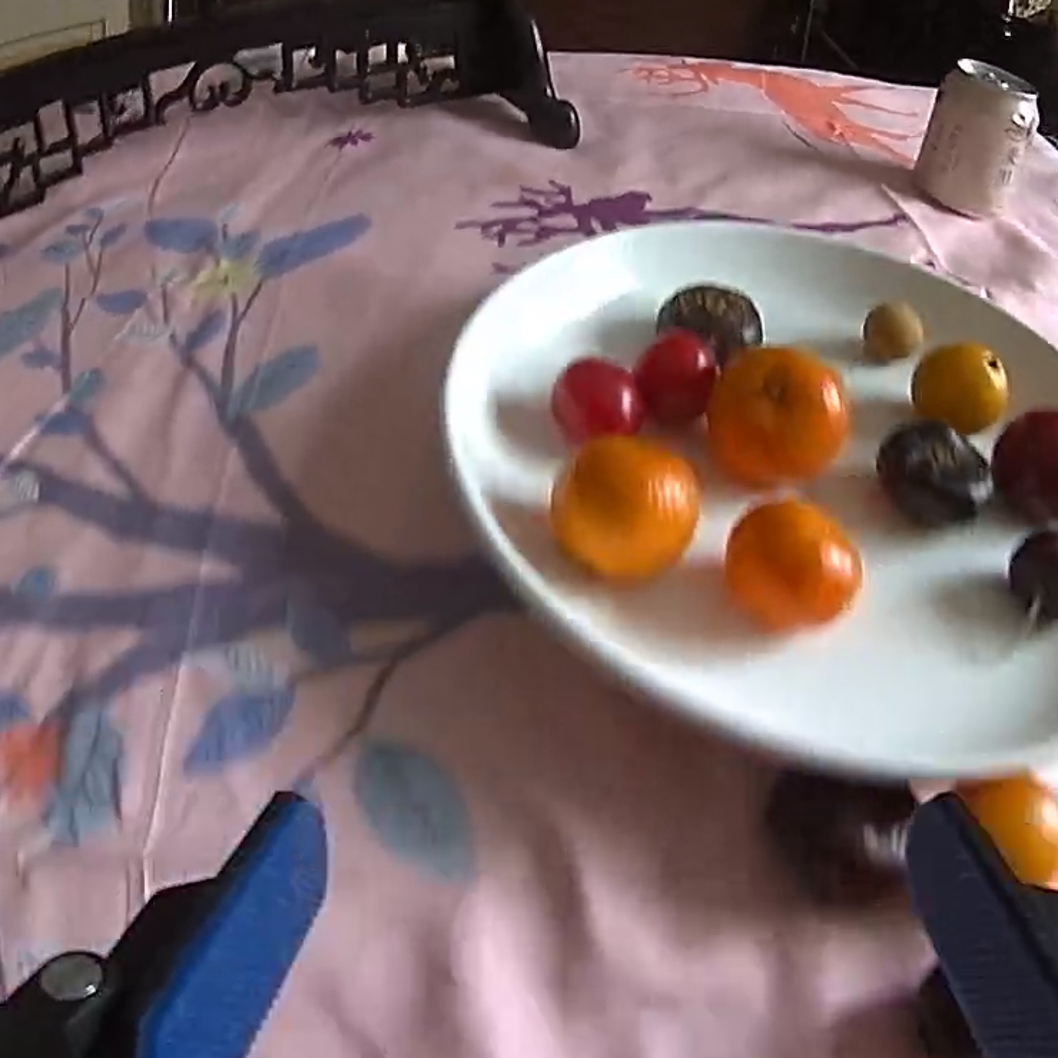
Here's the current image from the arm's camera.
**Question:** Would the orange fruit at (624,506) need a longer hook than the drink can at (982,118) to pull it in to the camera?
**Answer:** no

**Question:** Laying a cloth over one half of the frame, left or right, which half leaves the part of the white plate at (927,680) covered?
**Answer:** right

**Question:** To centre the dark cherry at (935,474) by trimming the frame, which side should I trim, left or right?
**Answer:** left

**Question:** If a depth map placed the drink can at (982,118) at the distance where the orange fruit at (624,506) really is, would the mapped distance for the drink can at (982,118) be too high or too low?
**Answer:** too low

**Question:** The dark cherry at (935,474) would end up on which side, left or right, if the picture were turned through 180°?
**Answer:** left

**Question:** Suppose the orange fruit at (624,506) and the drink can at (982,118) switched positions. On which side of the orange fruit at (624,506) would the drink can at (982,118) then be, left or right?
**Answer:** left

